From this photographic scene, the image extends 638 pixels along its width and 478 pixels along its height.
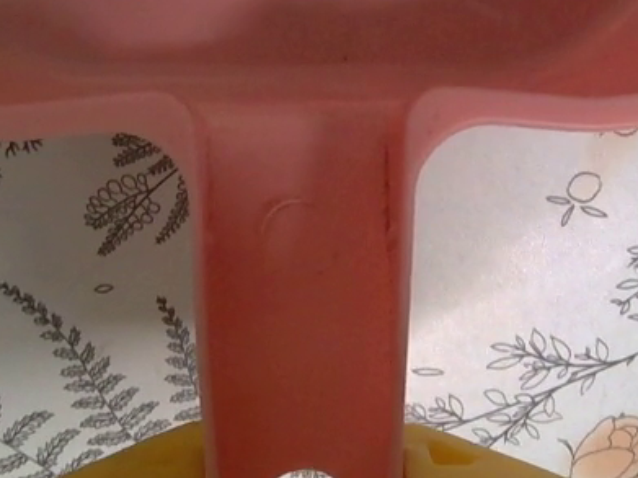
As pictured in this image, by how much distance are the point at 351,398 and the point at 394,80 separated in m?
0.05

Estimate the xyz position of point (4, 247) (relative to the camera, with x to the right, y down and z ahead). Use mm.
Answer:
(-55, 1, 108)

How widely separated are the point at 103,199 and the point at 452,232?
0.06 metres

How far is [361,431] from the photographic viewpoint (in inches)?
3.06

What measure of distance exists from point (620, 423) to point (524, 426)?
0.02 metres

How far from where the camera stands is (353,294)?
2.96 inches

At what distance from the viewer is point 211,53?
0.328ft

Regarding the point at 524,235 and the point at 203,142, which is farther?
the point at 524,235

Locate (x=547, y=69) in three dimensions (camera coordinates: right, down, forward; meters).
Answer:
(0.036, -0.027, 0.102)

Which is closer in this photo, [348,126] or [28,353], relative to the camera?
[348,126]

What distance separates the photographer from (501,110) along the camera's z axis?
0.234 feet

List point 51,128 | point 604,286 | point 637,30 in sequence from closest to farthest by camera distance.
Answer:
point 51,128 → point 637,30 → point 604,286

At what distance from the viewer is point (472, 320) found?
11.9 centimetres

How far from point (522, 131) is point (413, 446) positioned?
0.184 ft

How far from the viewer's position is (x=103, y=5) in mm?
96

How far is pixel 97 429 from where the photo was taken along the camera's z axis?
121mm

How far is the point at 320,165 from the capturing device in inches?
2.86

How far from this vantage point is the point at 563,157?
11.0 cm

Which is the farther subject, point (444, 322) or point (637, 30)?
point (444, 322)

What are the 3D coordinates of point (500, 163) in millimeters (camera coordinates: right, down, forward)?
(31, -13, 110)

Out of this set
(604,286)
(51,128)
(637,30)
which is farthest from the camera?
(604,286)

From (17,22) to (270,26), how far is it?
39 mm

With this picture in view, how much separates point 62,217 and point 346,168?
2.31 inches
